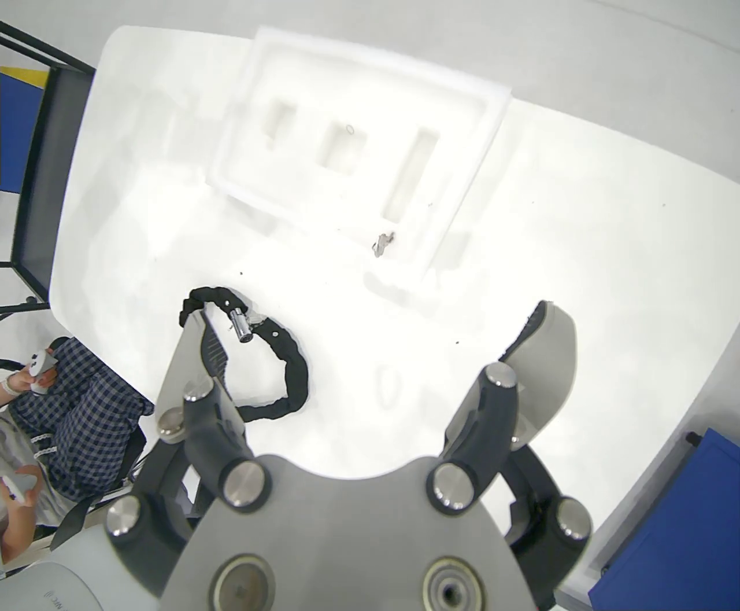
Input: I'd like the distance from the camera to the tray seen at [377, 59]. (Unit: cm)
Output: Roughly 28 cm
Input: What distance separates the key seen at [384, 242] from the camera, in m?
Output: Roughly 0.30 m
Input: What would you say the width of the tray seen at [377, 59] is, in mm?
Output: Roughly 196 mm
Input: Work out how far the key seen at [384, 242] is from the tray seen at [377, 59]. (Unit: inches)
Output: Roughly 8 in
